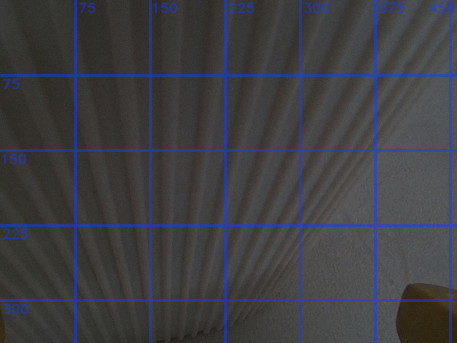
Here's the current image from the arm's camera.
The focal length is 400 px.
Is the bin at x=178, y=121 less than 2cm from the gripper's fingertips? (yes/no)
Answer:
No.
